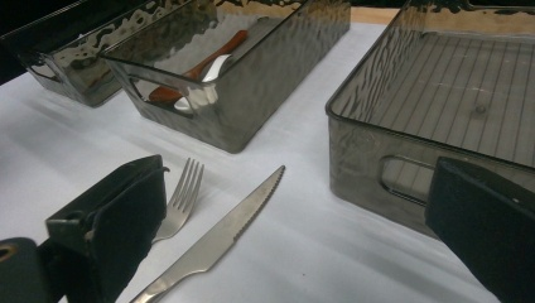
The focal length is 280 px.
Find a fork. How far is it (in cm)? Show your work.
Location: (183, 200)
Edge pixels: (166, 237), (199, 163)
Size in pixels = sqrt((199 - 166)**2 + (237 - 163)**2) = 81 px
Physical size ~ 5.9 cm
Distance = focal length * physical size / size in pixels = 280 * 5.9 / 81 = 20.4 cm
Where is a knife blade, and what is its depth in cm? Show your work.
Location: (201, 256)
Edge pixels: (207, 233), (225, 253)
Size in pixels = sqrt((225 - 207)**2 + (253 - 233)**2) = 27 px
Physical size ~ 1.9 cm
Distance = focal length * physical size / size in pixels = 280 * 1.9 / 27 = 19.7 cm
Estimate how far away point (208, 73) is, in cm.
31.6
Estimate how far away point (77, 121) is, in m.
0.328
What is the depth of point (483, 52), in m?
0.275
